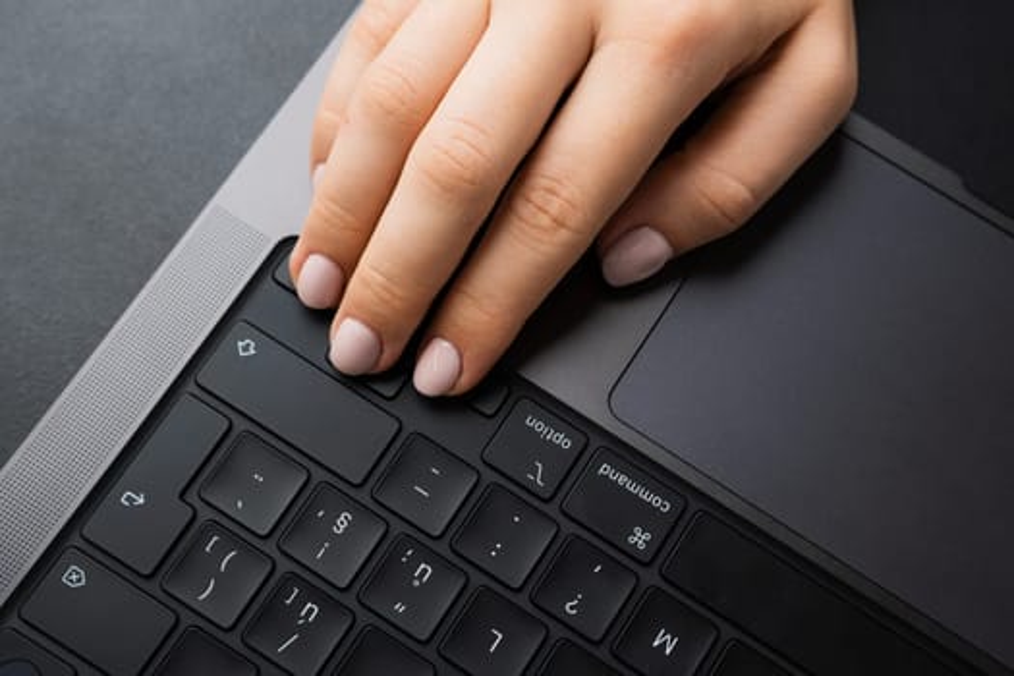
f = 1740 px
[INFO] range to the black keyboard key near (298,402): 0.34 meters.
[INFO] range to the surface at (257,485): 0.34 meters.
[INFO] range to the surface at (441,545): 0.34 meters.
[INFO] range to the surface at (331,371): 0.35 meters.
[INFO] range to the surface at (290,356): 0.35 meters.
[INFO] spatial distance the surface at (441,545) to the black keyboard key near (298,402): 0.04 meters.
